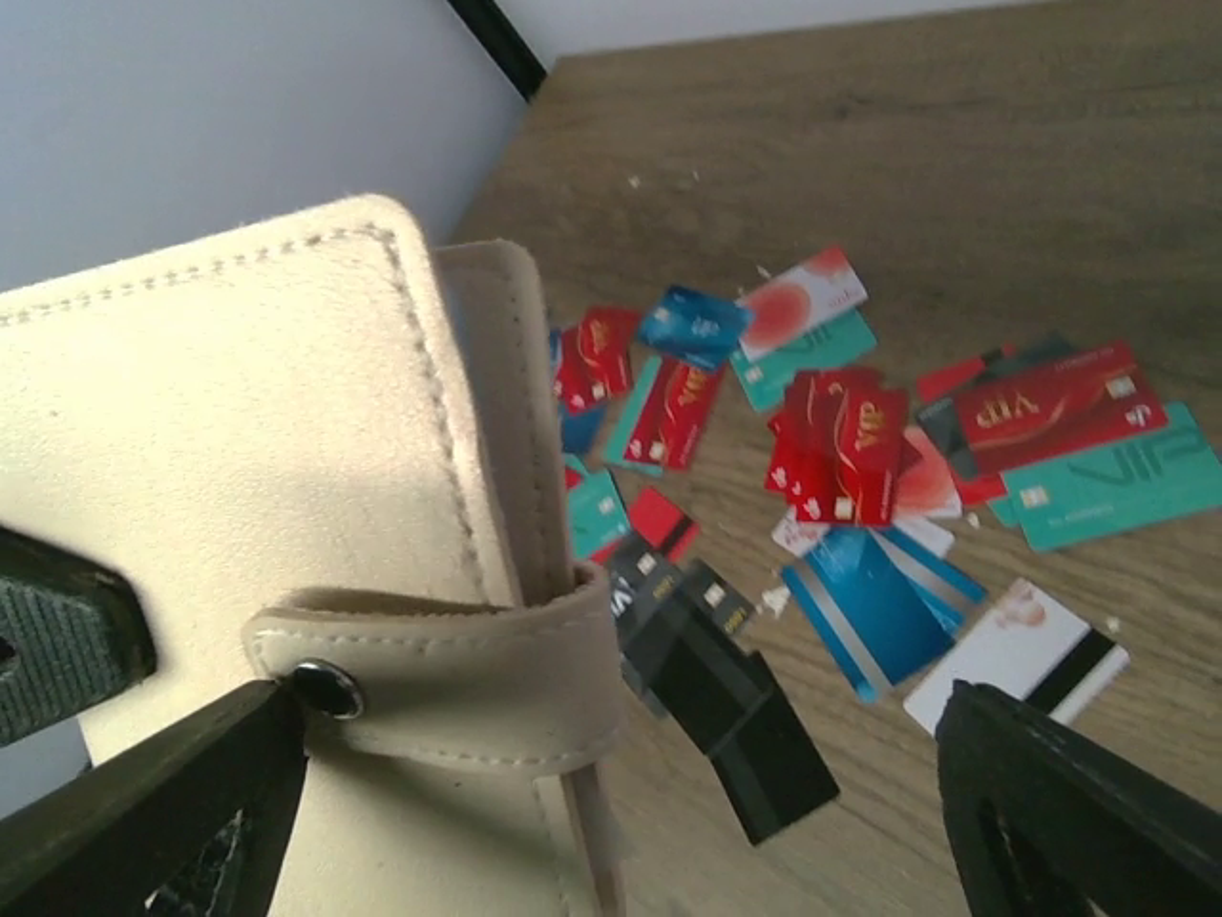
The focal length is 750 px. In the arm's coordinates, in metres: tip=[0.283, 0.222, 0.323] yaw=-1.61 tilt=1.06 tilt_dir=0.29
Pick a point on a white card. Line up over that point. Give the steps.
White card: at (1024, 648)
Spot straight below the gripper: (619, 727)
Gap right in the image: about 0.042 m
Gap up in the image: about 0.083 m
Image right, in the arm's axes = (cos(yaw), sin(yaw)) = (cos(-1.61), sin(-1.61)) = (-0.039, -0.999)
Image up, in the arm's axes = (-sin(yaw), cos(yaw)) = (0.999, -0.039)
Move = gap right * image right + gap up * image up = 0.042 * (-0.039, -0.999) + 0.083 * (0.999, -0.039) = (0.081, -0.045) m
Goal = tip + move = (0.283, 0.222) + (0.081, -0.045) = (0.364, 0.177) m
Distance to move = sqrt(0.081^2 + (-0.045)^2) = 0.093 m
Lined up already (within 0.02 m)? 0.093 >= 0.02, so no
